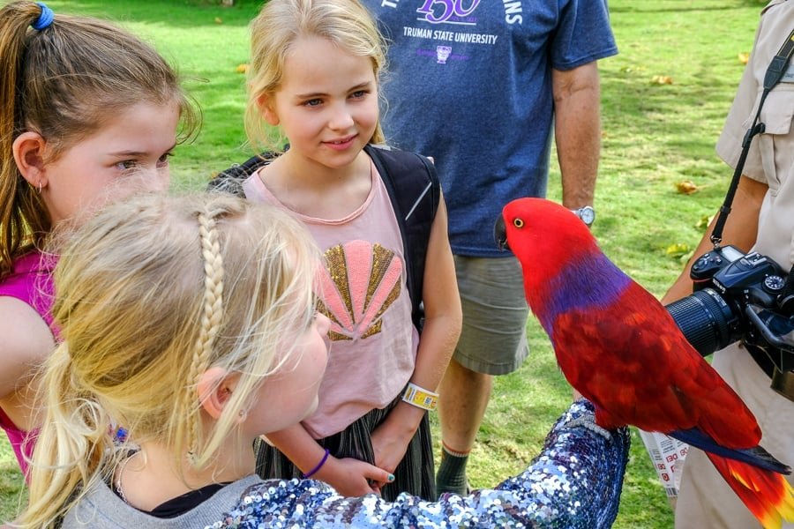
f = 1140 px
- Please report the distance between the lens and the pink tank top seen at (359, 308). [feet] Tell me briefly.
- About 5 feet from the camera.
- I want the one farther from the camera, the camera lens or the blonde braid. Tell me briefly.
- I'd go with the camera lens.
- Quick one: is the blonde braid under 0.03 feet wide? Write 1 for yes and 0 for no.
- 0
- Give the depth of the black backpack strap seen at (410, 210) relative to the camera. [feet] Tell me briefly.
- It's roughly 5 feet from the lens.
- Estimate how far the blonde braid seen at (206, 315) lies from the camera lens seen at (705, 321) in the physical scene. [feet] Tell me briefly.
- I get 2 feet.
